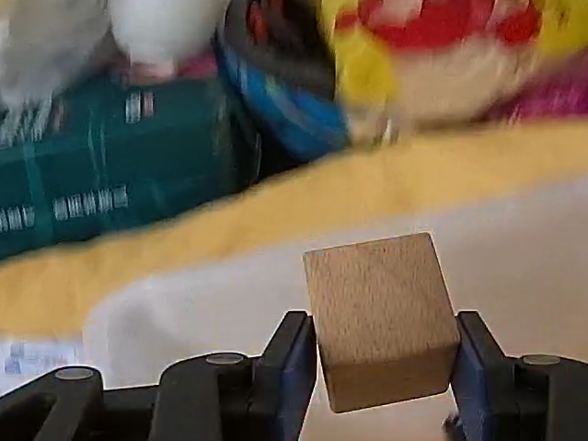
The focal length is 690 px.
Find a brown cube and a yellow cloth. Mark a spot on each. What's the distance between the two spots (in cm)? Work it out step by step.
Brown cube: at (379, 298), depth ≈ 13.2 cm
Yellow cloth: at (41, 294), depth ≈ 38.1 cm
Offset in the image plane ≈ 21.3 cm
Depth offset = 38.1 - 13.2 = 24.9 cm
Straight-line distance = √(offset in the image plane² + depth offset²) = √(21.3² + 24.9²) = 32.8 cm
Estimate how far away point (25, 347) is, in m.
0.350
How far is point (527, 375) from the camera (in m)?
0.104
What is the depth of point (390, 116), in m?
0.434
